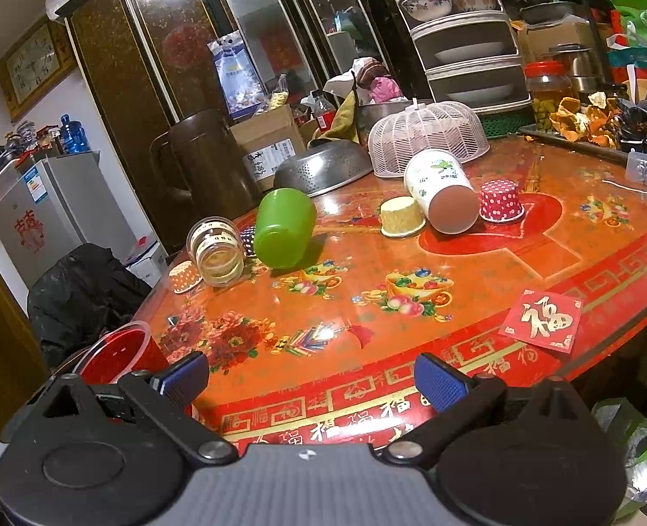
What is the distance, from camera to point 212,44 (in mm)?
1041

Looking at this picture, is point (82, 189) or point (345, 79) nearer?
point (345, 79)

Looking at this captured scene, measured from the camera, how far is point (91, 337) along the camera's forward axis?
92.7cm

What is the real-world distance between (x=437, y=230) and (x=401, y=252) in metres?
0.049

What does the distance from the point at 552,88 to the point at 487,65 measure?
150 mm

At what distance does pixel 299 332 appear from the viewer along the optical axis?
0.847ft

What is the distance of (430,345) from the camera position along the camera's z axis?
0.195m

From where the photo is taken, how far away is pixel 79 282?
3.181ft

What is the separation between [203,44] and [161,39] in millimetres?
191

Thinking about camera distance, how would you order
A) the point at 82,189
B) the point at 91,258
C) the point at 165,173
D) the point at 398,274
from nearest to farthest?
the point at 398,274 < the point at 165,173 < the point at 91,258 < the point at 82,189

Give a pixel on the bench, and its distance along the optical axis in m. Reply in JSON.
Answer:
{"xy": [403, 336], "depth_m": 0.212}

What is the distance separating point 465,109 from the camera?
1.548ft

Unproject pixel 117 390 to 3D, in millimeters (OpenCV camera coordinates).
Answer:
(-61, 38, 77)

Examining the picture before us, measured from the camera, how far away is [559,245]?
223mm

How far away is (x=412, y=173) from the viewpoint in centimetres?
32.4

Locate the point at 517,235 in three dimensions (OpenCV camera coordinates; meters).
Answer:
(0.179, -0.027, 0.259)

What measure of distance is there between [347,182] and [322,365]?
0.448 m

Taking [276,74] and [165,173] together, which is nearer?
[165,173]
